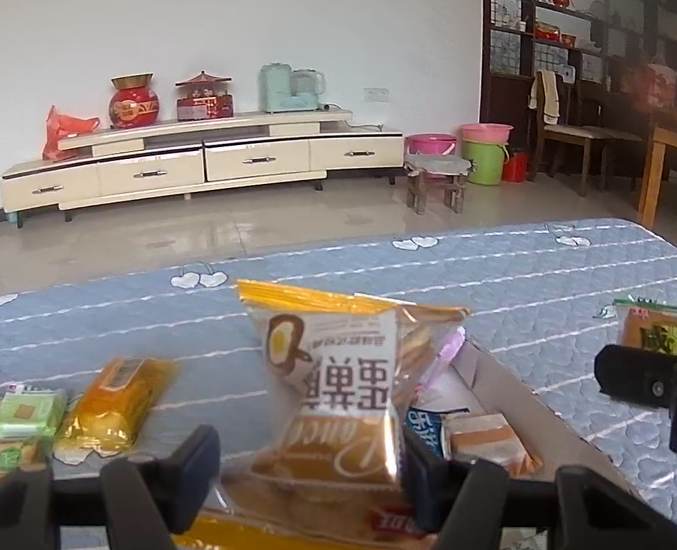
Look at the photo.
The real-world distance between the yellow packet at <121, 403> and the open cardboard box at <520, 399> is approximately 0.3 metres.
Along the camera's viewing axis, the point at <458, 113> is 3.0 metres out.
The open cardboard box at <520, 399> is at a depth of 0.3 metres.
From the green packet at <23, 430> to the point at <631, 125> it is 3.9 metres.
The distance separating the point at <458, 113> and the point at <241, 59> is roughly 1.4 metres.
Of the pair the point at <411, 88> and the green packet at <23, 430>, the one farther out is the point at <411, 88>.
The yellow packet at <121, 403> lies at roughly 0.3 metres from the camera.
